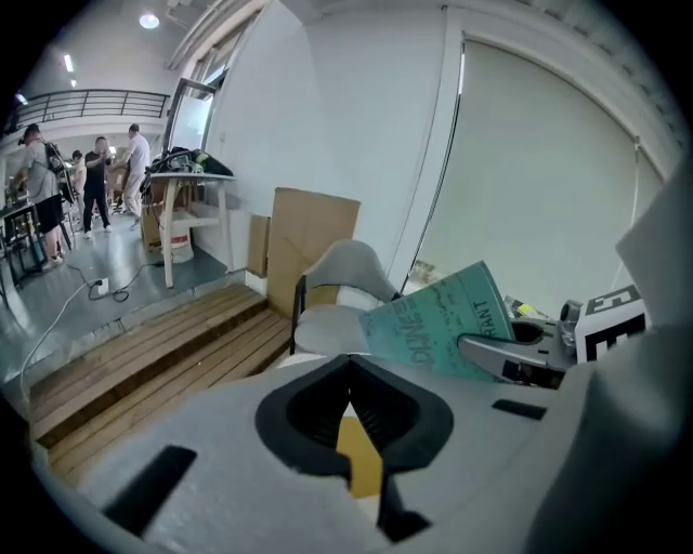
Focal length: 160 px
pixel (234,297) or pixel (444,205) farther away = Pixel (234,297).
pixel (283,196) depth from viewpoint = 40 inches.
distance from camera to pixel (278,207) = 41 inches.
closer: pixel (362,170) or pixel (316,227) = Pixel (362,170).
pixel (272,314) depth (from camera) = 47 inches.
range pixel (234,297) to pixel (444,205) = 63 inches.
